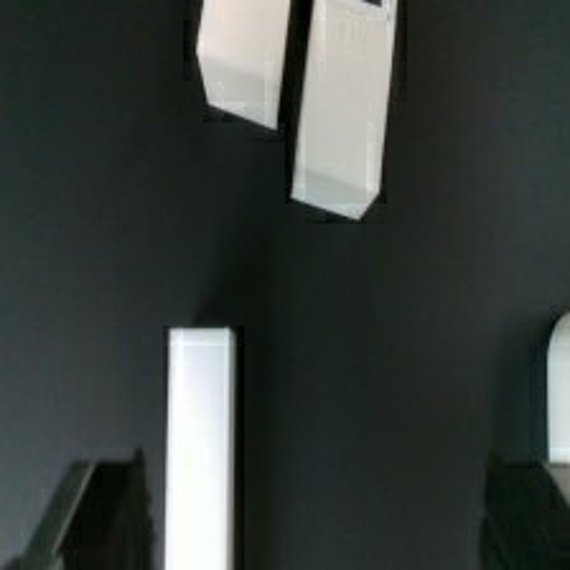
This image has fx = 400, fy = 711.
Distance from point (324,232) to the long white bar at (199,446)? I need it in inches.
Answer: Around 2.9 in.
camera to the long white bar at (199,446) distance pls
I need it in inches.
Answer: It's about 5.4 in away.
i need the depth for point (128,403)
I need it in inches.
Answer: Depth: 6.5 in.
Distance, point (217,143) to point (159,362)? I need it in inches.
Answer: Looks like 2.3 in.
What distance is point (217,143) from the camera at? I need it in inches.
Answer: I'd estimate 6.9 in.
